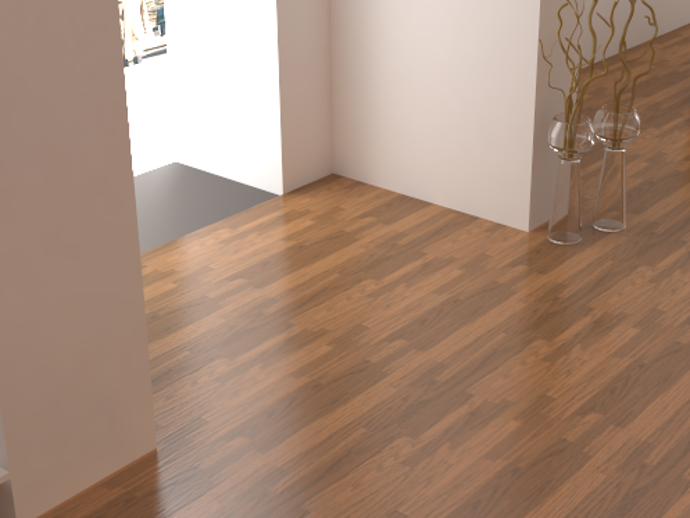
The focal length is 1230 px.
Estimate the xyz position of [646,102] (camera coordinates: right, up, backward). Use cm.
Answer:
(173, 90, -695)

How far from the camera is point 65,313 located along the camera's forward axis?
3436mm

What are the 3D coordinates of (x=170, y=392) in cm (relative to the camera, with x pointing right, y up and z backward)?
(-57, -44, -415)

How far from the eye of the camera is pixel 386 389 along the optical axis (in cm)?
414

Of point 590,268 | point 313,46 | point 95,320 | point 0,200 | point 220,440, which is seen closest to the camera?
point 0,200

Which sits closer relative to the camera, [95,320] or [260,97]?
[95,320]

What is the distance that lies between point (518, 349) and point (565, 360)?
0.18m

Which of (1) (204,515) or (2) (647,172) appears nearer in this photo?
(1) (204,515)

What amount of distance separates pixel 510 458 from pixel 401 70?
2260 mm

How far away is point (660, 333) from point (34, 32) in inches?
97.8

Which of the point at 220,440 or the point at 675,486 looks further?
the point at 220,440

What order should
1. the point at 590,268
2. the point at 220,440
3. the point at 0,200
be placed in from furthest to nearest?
the point at 590,268
the point at 220,440
the point at 0,200

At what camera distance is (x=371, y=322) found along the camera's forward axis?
4567 millimetres

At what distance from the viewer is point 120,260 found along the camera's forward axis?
139 inches

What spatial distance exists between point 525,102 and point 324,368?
1.55 meters

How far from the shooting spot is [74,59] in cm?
322

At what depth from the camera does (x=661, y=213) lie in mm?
5472

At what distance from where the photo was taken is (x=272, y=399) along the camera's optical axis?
13.5 ft

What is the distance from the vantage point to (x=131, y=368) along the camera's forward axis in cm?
368

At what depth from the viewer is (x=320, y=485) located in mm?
3659

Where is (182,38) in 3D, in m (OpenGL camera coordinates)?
(-0.75, 1.03, -5.82)

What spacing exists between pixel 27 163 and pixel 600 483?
6.08ft

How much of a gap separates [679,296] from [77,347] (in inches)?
93.6
